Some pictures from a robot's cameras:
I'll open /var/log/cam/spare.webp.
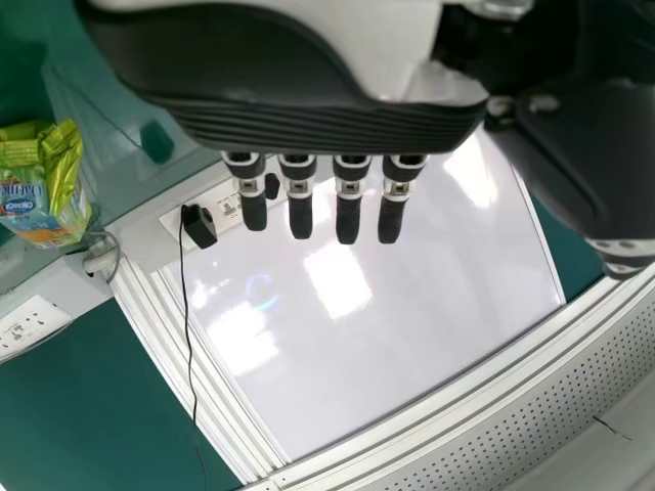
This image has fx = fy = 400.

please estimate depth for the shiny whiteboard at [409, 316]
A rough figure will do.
Roughly 63 cm.
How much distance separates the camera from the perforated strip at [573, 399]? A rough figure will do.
Roughly 72 cm.
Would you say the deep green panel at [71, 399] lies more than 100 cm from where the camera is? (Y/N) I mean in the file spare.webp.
N.
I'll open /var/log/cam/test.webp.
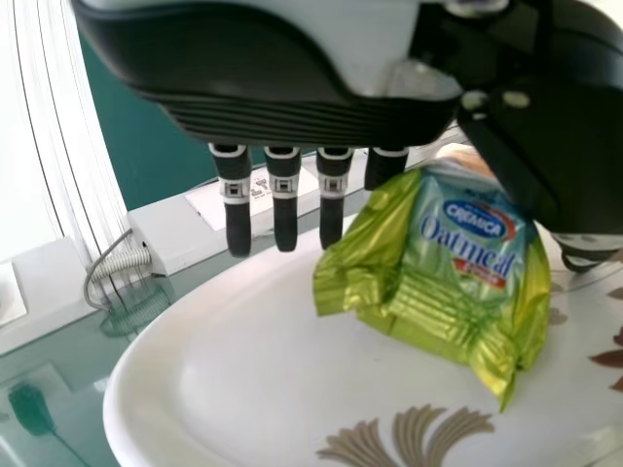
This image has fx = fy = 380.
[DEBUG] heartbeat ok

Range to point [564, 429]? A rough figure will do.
Roughly 6 cm.
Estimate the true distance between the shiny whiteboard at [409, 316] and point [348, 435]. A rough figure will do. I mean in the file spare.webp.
Roughly 24 cm.
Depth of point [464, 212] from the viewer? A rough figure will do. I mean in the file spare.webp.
Roughly 62 cm.
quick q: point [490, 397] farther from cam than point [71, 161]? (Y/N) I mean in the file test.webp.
N.
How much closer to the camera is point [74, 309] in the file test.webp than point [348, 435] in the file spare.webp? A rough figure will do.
34 cm.
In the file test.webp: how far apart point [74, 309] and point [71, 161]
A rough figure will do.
Roughly 19 cm.
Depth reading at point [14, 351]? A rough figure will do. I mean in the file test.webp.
Roughly 26 cm.
